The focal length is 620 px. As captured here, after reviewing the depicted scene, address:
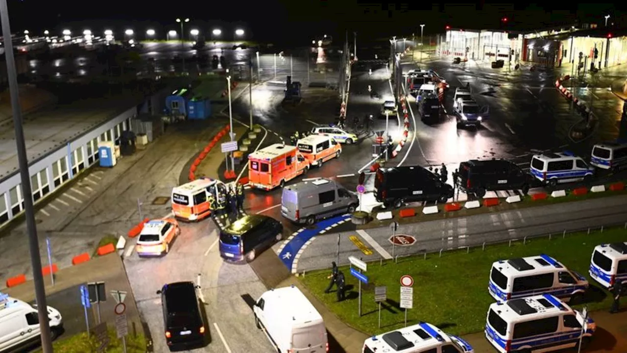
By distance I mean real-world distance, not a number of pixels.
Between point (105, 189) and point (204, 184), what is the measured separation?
899cm

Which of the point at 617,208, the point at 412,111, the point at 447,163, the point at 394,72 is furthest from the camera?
the point at 394,72

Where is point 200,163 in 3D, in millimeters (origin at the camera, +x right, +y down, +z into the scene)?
(-8418, -1004, 45938)

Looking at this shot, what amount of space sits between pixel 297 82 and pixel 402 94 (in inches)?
472

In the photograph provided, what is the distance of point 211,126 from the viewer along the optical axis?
57.6 metres

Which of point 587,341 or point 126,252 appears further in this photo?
point 126,252

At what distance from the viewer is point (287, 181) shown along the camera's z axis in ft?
134

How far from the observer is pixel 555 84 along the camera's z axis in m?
72.8

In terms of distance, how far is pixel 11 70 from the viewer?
14.1m

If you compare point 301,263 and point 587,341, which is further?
point 301,263

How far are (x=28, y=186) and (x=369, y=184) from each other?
28051mm

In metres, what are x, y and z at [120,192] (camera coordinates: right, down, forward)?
(-12.62, 1.07, 40.34)

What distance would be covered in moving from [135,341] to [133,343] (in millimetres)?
219

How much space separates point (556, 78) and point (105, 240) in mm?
62135

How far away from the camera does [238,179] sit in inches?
1666

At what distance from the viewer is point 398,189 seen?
36531 millimetres

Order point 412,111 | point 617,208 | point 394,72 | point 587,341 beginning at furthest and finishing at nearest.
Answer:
point 394,72 > point 412,111 > point 617,208 > point 587,341

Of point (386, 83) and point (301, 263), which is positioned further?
point (386, 83)

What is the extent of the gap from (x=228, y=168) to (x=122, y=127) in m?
12.6

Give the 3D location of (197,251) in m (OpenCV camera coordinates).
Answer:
(-5.94, 3.84, 31.44)

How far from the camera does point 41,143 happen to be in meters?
41.6

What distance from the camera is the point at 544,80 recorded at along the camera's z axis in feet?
249

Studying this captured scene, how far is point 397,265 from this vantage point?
96.3ft
